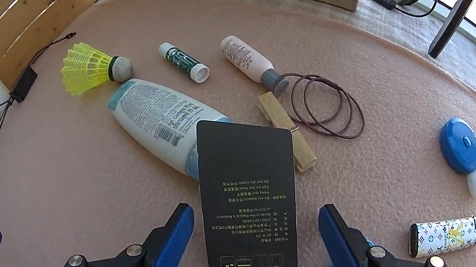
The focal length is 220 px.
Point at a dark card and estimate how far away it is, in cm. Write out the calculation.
Location: (247, 184)
Edge pixels: (202, 207), (295, 203)
Size in pixels = sqrt((295 - 202)^2 + (207 - 203)^2) = 93 px
True size ≈ 4.9 cm
Distance from the camera = focal length * true size / size in pixels = 220 * 4.9 / 93 = 11.6 cm
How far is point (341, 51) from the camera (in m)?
0.184
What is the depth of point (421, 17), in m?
0.221
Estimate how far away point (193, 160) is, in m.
0.119
